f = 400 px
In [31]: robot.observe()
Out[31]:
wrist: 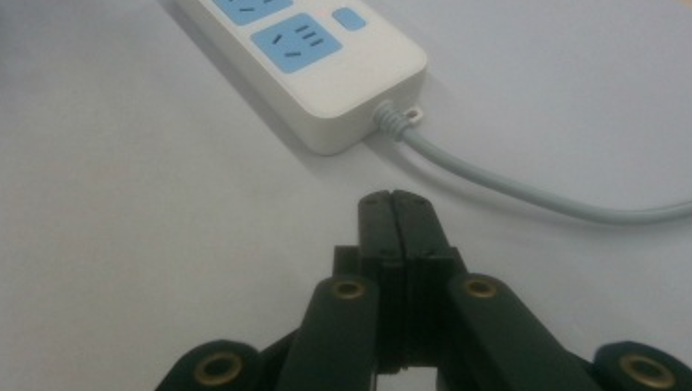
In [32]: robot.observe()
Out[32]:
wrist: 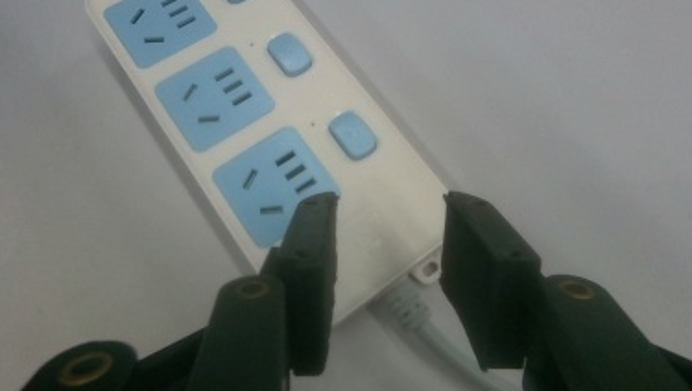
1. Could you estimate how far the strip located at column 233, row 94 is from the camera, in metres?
around 0.151m
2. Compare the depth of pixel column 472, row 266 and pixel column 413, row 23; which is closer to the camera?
pixel column 472, row 266
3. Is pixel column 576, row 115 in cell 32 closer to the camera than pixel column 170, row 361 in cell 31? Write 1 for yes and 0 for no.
0
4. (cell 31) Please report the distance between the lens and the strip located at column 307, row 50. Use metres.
around 0.194m
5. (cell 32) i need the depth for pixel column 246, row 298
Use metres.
around 0.068m
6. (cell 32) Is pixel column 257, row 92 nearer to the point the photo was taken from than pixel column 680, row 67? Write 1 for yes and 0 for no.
1
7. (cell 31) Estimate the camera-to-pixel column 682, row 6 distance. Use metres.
around 0.276m
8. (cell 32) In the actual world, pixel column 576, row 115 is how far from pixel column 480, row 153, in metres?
around 0.053m
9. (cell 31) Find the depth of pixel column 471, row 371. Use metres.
around 0.063m
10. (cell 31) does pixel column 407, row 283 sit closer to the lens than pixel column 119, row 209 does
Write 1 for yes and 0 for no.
1
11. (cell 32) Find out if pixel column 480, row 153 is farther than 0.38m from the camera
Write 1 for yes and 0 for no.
0
